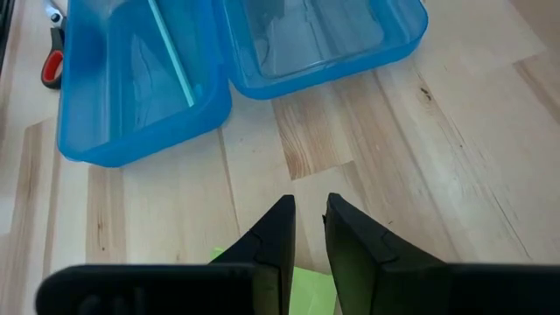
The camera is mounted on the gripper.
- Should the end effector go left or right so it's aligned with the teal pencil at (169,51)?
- Left
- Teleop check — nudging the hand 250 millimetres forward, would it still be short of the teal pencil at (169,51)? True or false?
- False
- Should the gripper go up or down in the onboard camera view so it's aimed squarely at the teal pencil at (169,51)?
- Up
